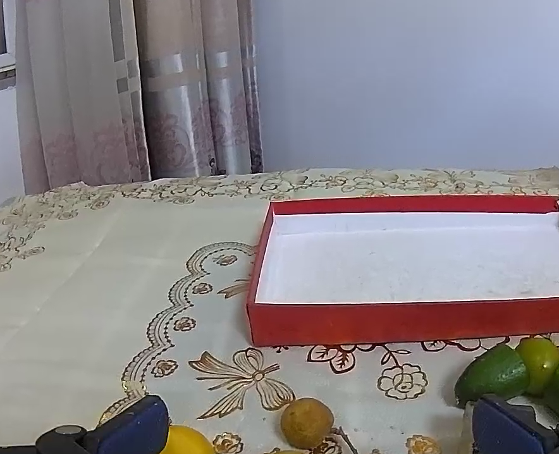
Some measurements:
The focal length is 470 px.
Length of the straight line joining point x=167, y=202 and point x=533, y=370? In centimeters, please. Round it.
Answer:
It comes to 47 centimeters.
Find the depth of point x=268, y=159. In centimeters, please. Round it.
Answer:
Maybe 144 centimeters.
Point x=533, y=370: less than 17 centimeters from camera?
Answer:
No
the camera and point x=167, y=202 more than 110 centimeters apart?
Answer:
No
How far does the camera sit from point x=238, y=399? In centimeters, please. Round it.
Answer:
It's 27 centimeters away.
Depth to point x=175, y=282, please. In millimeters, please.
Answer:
About 406 millimeters from the camera.
